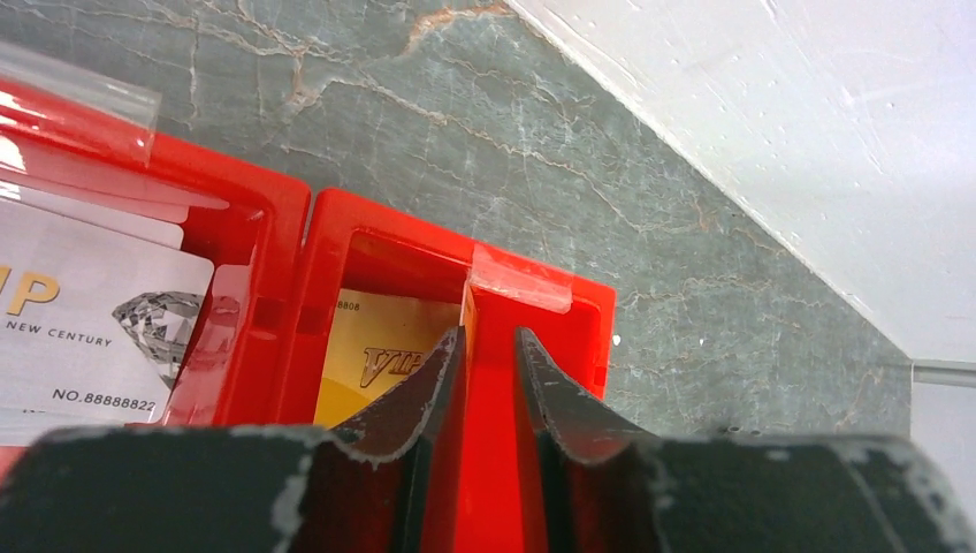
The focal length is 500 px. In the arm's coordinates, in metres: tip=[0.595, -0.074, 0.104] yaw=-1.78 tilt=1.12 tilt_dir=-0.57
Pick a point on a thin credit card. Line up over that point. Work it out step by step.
Thin credit card: at (103, 290)
Going straight down, the gripper lands at: (391, 340)
Error right in the image ~ -0.095 m
Error up in the image ~ 0.015 m
Image right, in the arm's axes = (cos(yaw), sin(yaw)) = (cos(-1.78), sin(-1.78)) = (-0.208, -0.978)
Image up, in the arm's axes = (-sin(yaw), cos(yaw)) = (0.978, -0.208)
Move = error right * image right + error up * image up = -0.095 * (-0.208, -0.978) + 0.015 * (0.978, -0.208) = (0.034, 0.090) m
Goal = tip + move = (0.595, -0.074) + (0.034, 0.090) = (0.629, 0.016) m
Length of the move = sqrt(0.034**2 + 0.090**2) = 0.096 m
Already lined up (within 0.02 m)? 0.096 >= 0.02, so no
